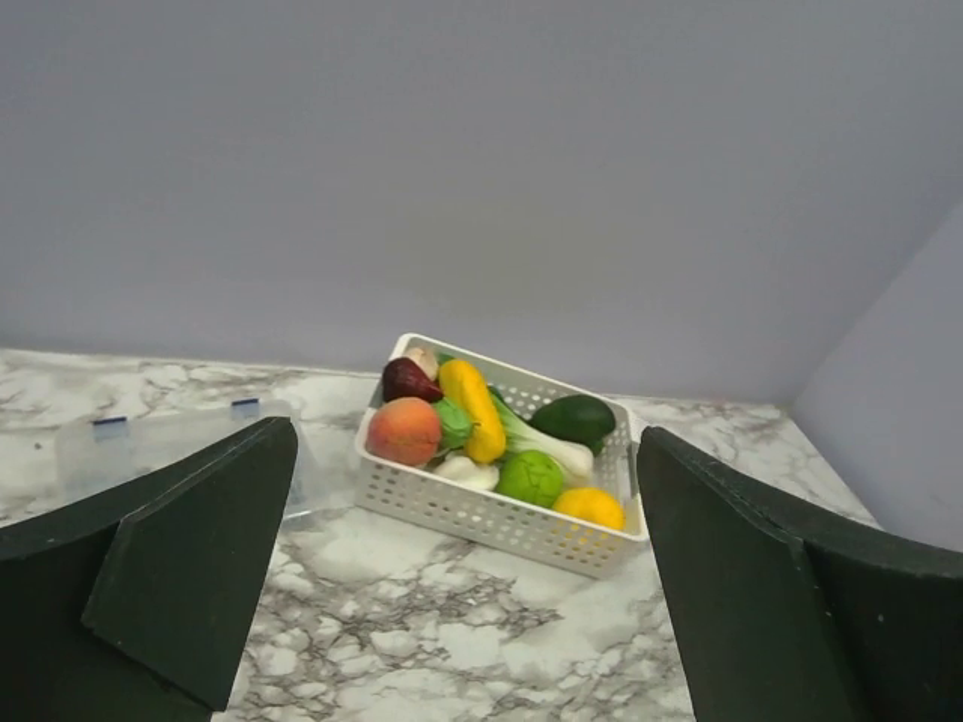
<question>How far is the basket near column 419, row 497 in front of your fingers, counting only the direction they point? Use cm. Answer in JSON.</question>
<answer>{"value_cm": 18.5}</answer>
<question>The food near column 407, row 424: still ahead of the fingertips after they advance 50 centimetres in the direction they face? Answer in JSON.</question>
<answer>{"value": false}</answer>
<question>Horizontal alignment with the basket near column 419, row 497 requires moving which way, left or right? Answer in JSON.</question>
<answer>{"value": "left"}</answer>
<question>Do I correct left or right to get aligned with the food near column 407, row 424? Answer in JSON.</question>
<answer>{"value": "left"}</answer>
